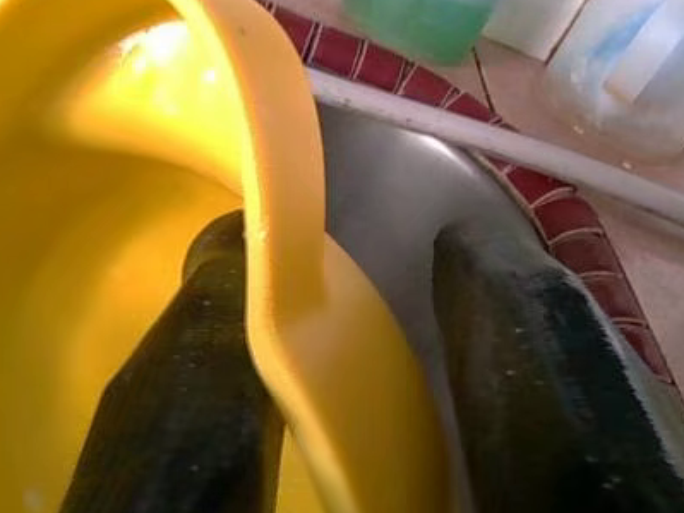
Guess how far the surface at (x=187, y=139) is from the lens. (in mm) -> It's 96 mm away.
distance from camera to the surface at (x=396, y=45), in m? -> 0.27 m from the camera.
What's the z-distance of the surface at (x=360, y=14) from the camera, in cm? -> 27 cm.
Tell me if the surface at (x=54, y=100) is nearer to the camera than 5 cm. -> No
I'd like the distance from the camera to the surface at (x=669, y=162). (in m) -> The camera is 0.30 m from the surface at (x=669, y=162).
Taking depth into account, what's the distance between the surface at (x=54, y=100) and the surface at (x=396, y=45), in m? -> Around 0.20 m.
